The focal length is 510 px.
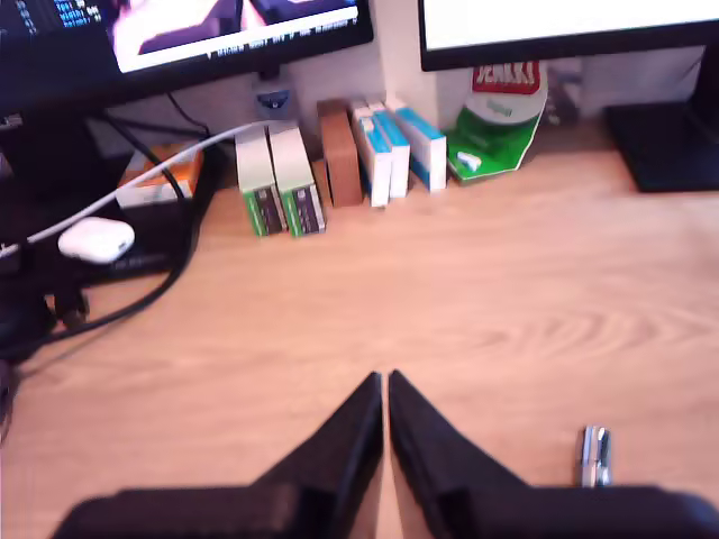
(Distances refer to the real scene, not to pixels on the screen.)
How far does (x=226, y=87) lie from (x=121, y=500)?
1.849 feet

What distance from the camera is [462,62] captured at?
16.98 inches

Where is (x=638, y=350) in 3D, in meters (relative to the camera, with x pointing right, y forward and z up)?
(0.160, 0.307, -0.043)

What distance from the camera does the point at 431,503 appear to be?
7.7 centimetres

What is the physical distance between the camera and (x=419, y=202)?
18.91 inches

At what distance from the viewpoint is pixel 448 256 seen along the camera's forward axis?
408 mm

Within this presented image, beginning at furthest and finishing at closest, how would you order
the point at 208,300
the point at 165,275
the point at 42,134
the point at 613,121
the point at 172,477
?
the point at 613,121 → the point at 42,134 → the point at 165,275 → the point at 208,300 → the point at 172,477

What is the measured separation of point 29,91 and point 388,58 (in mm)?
331

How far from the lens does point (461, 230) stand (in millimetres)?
434

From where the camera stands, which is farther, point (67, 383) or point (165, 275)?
point (165, 275)

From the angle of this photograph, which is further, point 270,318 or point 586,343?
point 270,318

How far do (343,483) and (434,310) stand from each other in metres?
0.285

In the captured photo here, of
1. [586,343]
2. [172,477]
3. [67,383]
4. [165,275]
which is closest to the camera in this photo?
[172,477]

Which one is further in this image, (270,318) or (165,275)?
(165,275)

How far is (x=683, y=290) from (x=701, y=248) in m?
0.052

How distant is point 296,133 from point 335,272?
195 millimetres

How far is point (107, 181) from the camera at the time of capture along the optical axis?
1.787 feet

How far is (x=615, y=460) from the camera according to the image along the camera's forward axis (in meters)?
0.255

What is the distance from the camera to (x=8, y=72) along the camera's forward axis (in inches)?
15.20

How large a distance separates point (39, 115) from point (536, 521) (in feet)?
1.578

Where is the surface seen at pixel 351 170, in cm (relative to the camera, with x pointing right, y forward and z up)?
(-2.0, 47.2, 10.2)

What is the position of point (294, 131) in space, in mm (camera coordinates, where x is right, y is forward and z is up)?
(-81, 534, 156)

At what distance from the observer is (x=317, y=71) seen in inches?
21.63
